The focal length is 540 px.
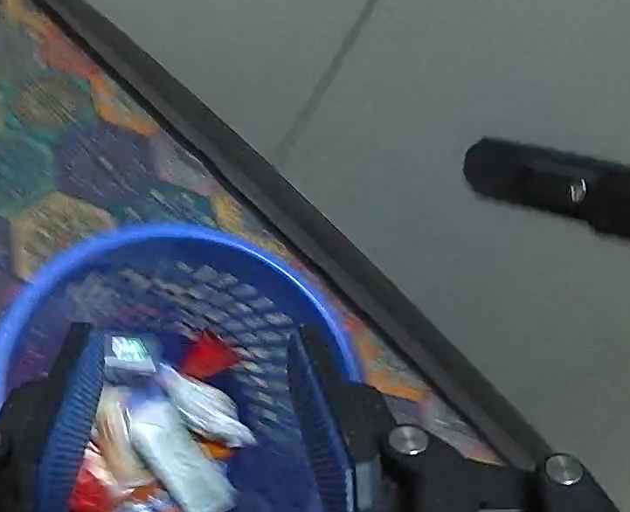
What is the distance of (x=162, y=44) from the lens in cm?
60.6

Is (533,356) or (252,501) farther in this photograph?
(533,356)

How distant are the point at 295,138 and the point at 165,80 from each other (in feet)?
0.70

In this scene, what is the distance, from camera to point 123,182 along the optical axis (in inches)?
25.42

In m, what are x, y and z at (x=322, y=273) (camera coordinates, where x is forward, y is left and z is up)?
(0.703, -0.011, -0.022)

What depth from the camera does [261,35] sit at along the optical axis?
51.4 centimetres

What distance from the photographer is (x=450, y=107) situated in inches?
17.74

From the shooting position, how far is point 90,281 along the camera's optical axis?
0.35 metres

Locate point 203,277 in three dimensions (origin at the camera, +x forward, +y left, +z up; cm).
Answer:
(41.1, 8.6, -1.7)

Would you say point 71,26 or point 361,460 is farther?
point 71,26

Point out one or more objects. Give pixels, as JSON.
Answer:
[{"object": "blue mesh basket", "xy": [165, 238]}]

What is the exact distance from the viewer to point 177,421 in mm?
477

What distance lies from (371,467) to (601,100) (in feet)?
1.28

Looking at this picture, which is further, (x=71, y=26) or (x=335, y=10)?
(x=71, y=26)

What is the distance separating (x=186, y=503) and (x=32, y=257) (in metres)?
0.33

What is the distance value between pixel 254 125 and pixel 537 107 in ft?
1.08

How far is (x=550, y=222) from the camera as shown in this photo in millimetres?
459

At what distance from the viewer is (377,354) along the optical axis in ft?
2.24
